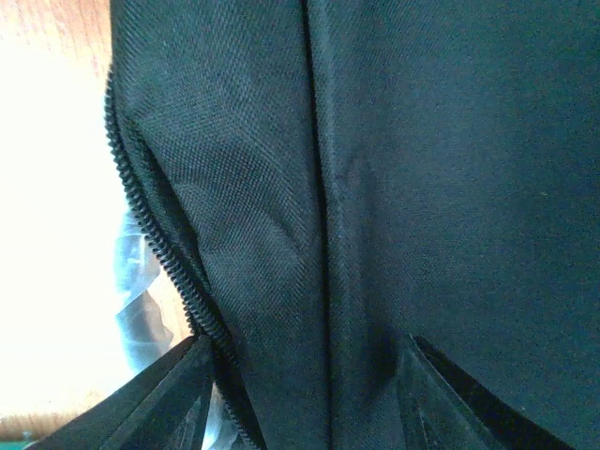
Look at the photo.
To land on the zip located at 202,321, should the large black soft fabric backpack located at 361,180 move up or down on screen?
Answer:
down
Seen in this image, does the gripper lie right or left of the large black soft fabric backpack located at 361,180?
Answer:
left
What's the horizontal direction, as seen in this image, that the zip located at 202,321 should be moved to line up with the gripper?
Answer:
right
